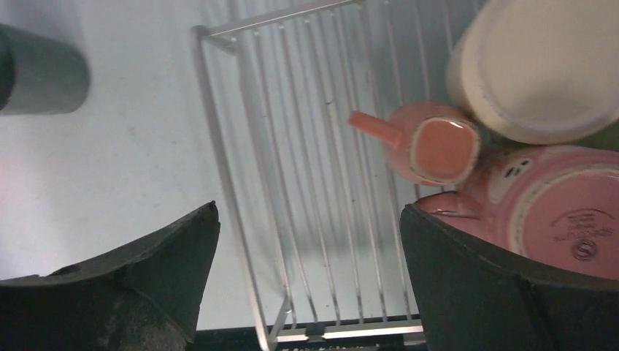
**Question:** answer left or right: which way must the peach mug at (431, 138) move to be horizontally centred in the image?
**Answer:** left

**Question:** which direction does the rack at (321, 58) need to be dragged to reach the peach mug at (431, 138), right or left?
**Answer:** right

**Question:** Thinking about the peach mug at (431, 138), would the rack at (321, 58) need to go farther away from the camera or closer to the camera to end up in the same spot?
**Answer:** closer

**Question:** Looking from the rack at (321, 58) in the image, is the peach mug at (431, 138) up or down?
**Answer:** down

